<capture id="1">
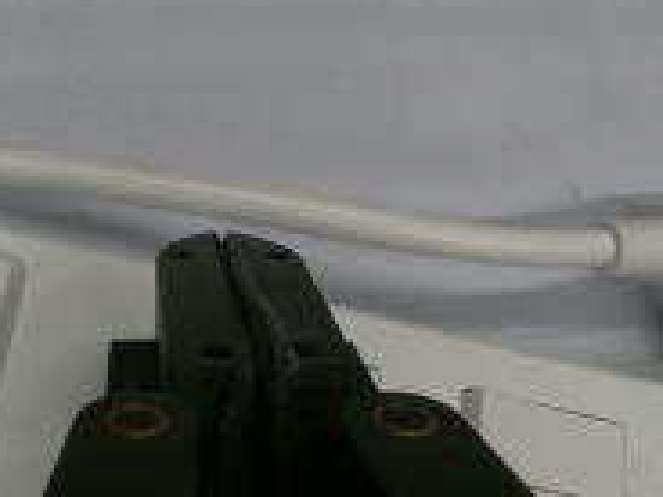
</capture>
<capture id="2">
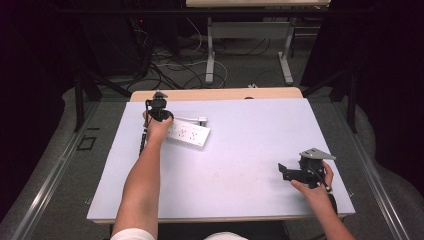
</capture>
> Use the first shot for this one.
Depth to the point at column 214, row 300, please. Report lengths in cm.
9.0 cm.
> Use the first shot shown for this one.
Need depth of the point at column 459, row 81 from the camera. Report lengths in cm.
18.5 cm.
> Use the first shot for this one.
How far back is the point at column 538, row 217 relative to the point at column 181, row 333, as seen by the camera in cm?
9.8 cm.
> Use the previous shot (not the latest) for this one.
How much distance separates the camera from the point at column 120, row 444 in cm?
6.7 cm.
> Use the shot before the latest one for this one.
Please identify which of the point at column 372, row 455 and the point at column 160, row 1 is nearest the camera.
The point at column 372, row 455.
